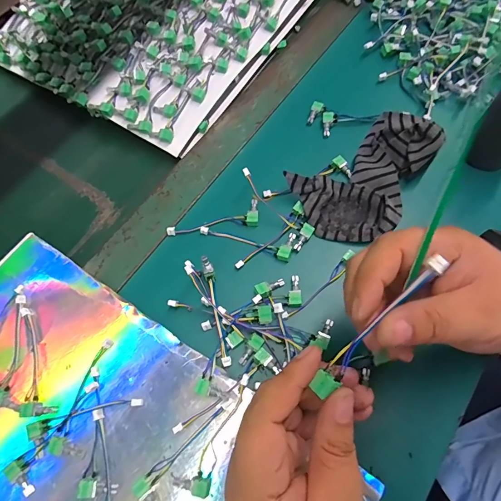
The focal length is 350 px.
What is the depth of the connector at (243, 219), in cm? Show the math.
Opposite edges: (167, 235), (258, 204)
True size ~ 9.8 cm
Size in the image = sqrt((258 - 167)**2 + (235 - 204)**2) = 96 px
Distance from the camera = focal length * true size / size in the image = 350 * 9.8 / 96 = 35.7 cm
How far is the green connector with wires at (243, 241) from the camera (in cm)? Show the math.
Opposite edges: (200, 231), (278, 249)
True size ~ 7.9 cm
Size in the image = sqrt((278 - 200)**2 + (249 - 231)**2) = 80 px
Distance from the camera = focal length * true size / size in the image = 350 * 7.9 / 80 = 34.6 cm
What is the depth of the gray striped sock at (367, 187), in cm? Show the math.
Opposite edges: (304, 216), (445, 134)
True size ~ 16.2 cm
Size in the image = sqrt((445 - 304)**2 + (216 - 134)**2) = 163 px
Distance from the camera = focal length * true size / size in the image = 350 * 16.2 / 163 = 34.8 cm
